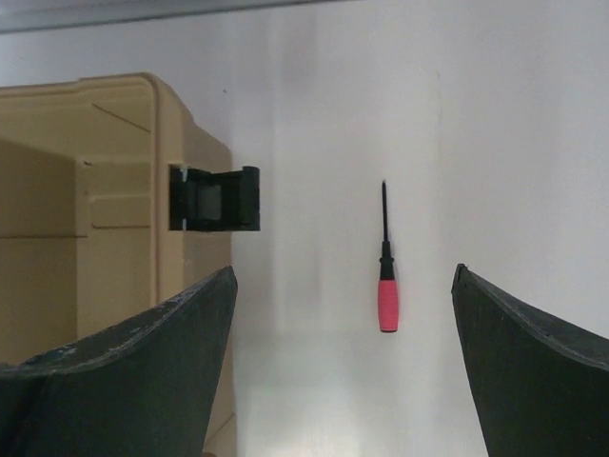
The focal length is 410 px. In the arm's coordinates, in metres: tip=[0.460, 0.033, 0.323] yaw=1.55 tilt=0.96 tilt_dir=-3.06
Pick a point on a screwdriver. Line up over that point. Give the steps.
Screwdriver: pixel (387, 286)
Where the gripper would land: (382, 260)
Gap right in the image ≈ 0.007 m
Gap up in the image ≈ -0.027 m
Image right, in the arm's axes = (cos(yaw), sin(yaw)) = (cos(1.55), sin(1.55)) = (0.021, 1.000)
Image up, in the arm's axes = (-sin(yaw), cos(yaw)) = (-1.000, 0.021)
Move = gap right · image right + gap up · image up = 0.007 · (0.021, 1.000) + (-0.027) · (-1.000, 0.021) = (0.027, 0.006) m
Goal = tip + move = (0.460, 0.033) + (0.027, 0.006) = (0.487, 0.039) m
Distance to move = √(0.027² + 0.006²) = 0.028 m
Already lined up (within 0.02 m)? 0.028 ≥ 0.02, so no
